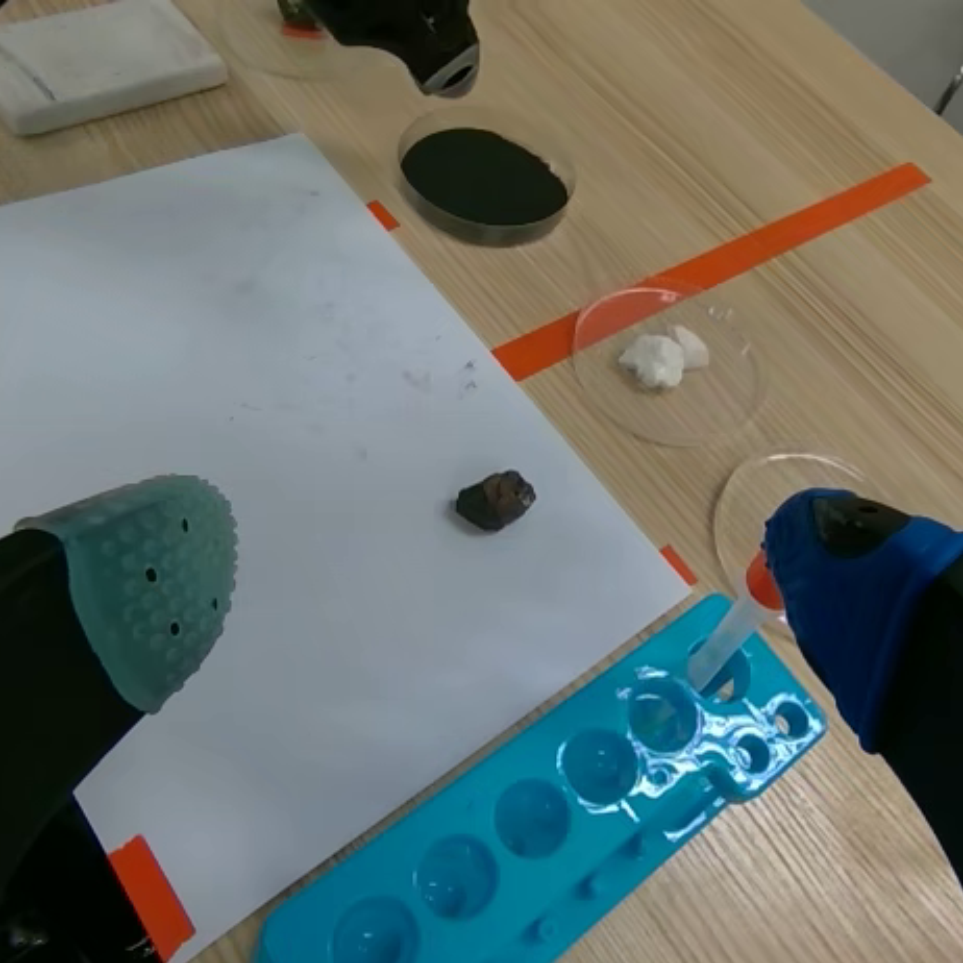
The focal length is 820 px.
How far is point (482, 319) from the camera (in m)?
0.37
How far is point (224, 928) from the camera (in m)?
0.23
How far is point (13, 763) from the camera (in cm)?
8.1
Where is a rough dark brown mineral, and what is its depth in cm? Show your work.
Location: (499, 499)
Edges: (465, 518), (530, 483)
Span in pixels = sqrt((530 - 465)**2 + (518 - 483)**2) = 74 px
Real span ~ 2.8 cm
Depth = focal length * real span / span in pixels = 820 * 2.8 / 74 = 31.0 cm
